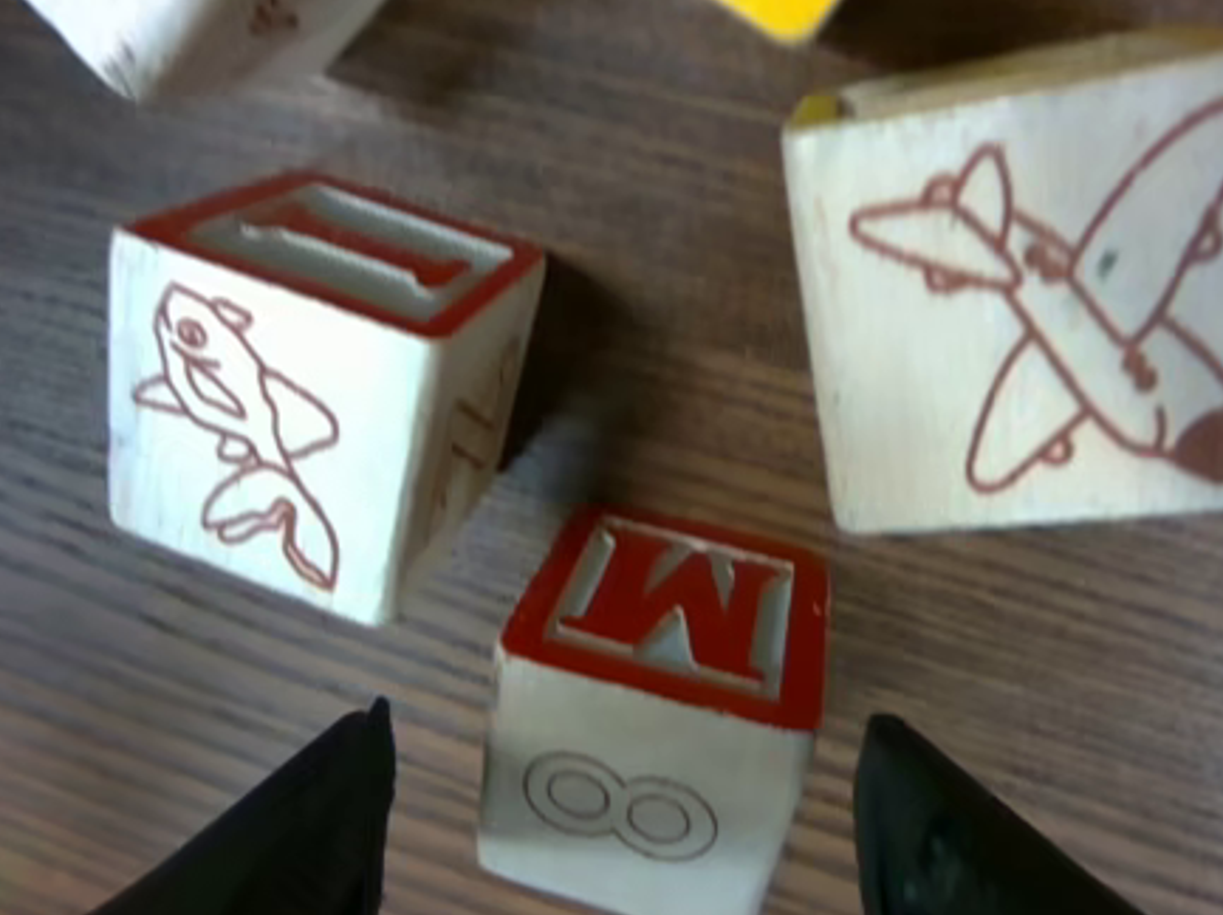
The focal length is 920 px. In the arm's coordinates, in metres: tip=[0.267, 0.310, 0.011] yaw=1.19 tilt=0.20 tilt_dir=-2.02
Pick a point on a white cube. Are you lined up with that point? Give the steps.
White cube: at (323, 312)
Going straight down, the gripper lands at: (621, 757)
Offset right in the image ≈ -0.023 m
Offset up in the image ≈ 0.049 m
Image right, in the arm's axes = (cos(yaw), sin(yaw)) = (cos(1.19), sin(1.19)) = (0.372, 0.928)
Image up, in the arm's axes = (-sin(yaw), cos(yaw)) = (-0.928, 0.372)
Move = offset right × image right + offset up × image up = -0.023 × (0.372, 0.928) + 0.049 × (-0.928, 0.372) = (-0.054, -0.003) m
Target = tip + move = (0.267, 0.310) + (-0.054, -0.003) = (0.213, 0.307) m
Distance to move = √((-0.054)² + (-0.003)²) = 0.054 m
Lined up (within 0.02 m)? 0.054 ≥ 0.02, so no
